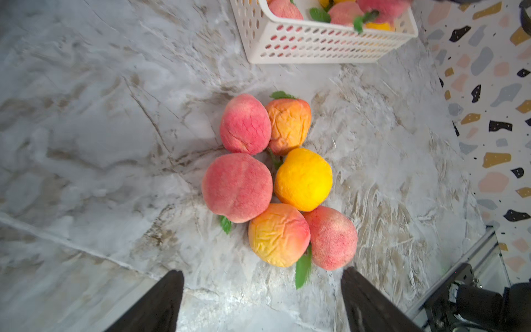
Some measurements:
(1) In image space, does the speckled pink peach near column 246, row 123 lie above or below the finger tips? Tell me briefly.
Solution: In the photo, the speckled pink peach near column 246, row 123 is above the finger tips.
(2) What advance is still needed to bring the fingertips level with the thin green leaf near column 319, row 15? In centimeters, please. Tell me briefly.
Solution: Approximately 34.5 cm.
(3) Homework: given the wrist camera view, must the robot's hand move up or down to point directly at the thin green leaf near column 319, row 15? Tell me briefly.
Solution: Up, as the camera sees it.
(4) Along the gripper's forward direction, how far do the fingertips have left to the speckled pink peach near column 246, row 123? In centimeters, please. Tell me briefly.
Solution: Roughly 13.1 cm ahead of the tips.
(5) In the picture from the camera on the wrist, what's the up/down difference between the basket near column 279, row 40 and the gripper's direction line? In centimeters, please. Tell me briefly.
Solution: 12.1 cm up in the tool frame.
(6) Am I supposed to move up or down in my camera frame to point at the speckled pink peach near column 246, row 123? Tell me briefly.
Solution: Go up.
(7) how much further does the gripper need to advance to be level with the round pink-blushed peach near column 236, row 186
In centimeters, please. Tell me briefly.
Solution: Roughly 8.8 cm ahead of the tips.
